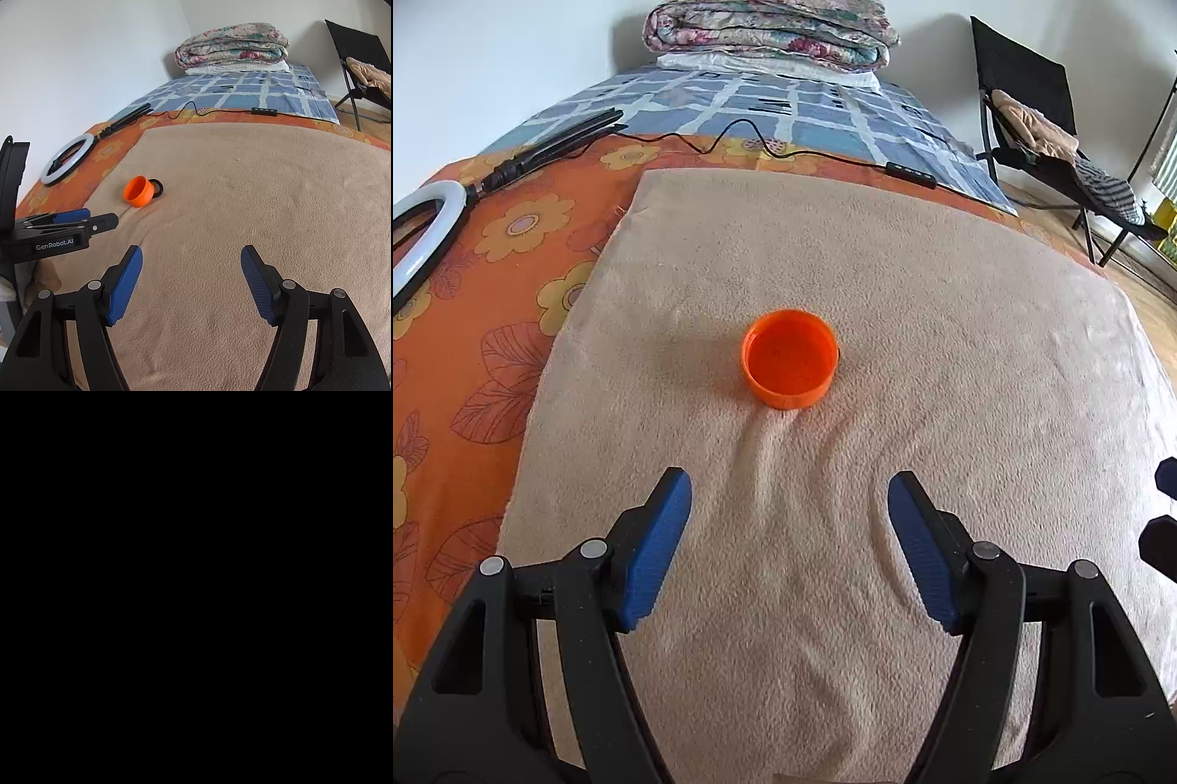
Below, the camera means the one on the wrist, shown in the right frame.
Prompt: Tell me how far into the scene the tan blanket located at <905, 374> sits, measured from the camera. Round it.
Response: 21 cm

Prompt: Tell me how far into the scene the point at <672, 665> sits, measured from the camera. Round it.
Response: 12 cm

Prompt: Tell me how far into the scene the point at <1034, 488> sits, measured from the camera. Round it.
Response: 18 cm

